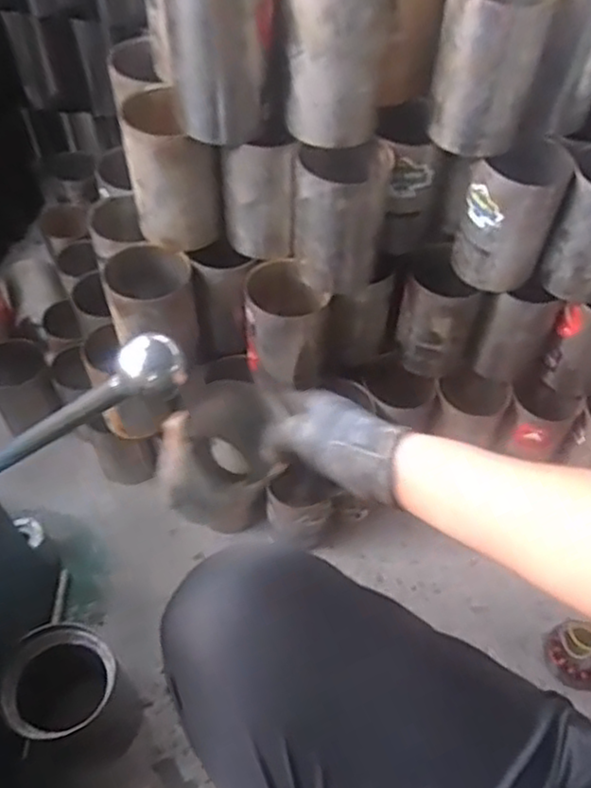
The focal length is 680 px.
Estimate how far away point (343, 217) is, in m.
0.66
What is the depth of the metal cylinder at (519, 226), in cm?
72.2
